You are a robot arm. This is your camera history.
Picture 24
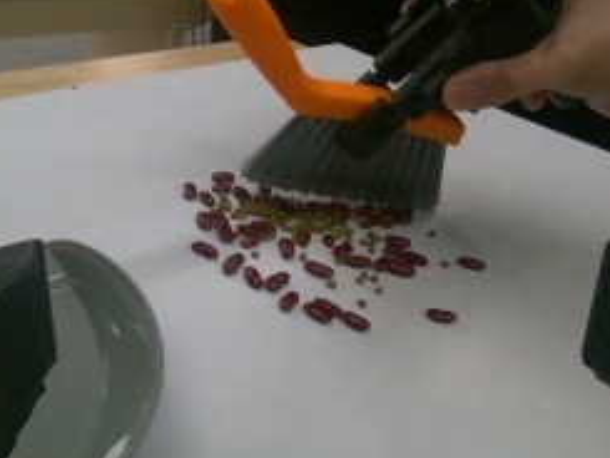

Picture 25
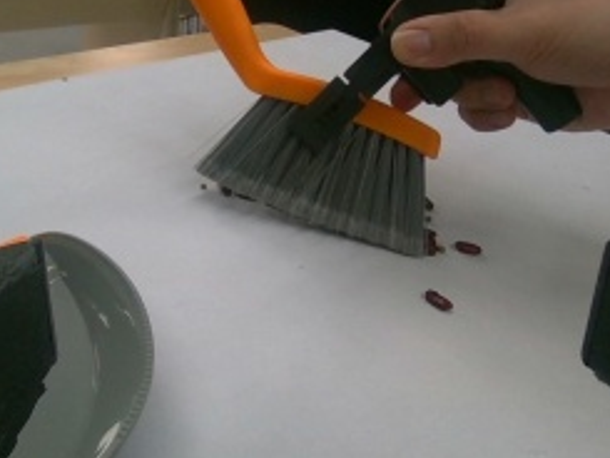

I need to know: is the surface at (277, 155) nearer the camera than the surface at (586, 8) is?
no
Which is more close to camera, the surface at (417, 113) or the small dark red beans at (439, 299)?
the small dark red beans at (439, 299)
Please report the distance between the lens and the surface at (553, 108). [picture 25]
29.5 cm
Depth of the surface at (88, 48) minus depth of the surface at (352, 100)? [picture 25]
135.3 cm
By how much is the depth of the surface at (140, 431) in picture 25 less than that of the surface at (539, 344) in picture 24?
10.3 cm
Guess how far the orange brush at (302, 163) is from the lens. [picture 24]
36.7 cm
